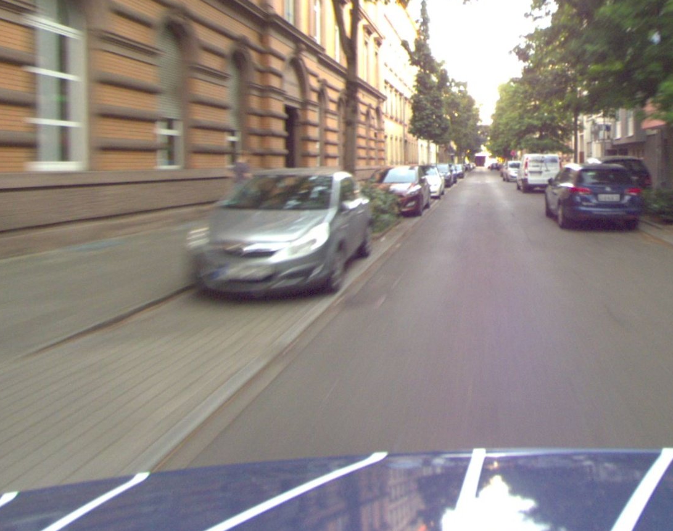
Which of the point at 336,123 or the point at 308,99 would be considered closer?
the point at 308,99

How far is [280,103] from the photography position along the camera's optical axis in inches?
714

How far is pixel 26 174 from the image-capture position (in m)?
9.57

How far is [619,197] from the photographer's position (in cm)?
1063

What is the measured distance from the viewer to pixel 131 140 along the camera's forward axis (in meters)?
11.7

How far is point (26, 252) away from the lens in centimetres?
953

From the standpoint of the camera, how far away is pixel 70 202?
10295mm

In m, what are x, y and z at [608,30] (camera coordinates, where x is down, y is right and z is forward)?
(-5.98, 6.96, 12.61)

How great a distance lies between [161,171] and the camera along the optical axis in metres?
13.4

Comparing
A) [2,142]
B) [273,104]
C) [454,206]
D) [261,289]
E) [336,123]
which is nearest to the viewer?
[261,289]

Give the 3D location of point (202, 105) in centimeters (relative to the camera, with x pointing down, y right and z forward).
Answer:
(-381, -296, 1392)

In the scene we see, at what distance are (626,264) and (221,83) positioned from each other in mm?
11099

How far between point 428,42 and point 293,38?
36.3 feet

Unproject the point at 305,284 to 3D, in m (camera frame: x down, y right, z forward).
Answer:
(0.19, -0.24, 6.52)

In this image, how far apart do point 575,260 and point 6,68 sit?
8.64 metres

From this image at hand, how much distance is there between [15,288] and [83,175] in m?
3.36

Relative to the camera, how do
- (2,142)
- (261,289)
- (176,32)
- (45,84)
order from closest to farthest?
(261,289) → (2,142) → (45,84) → (176,32)

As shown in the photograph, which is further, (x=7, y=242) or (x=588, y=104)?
(x=588, y=104)

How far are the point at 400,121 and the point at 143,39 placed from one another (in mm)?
34591

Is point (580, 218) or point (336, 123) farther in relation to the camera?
point (336, 123)

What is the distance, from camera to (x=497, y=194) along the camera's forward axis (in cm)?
2261

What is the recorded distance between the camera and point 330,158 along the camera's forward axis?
24.6 metres

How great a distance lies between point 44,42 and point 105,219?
3051 mm
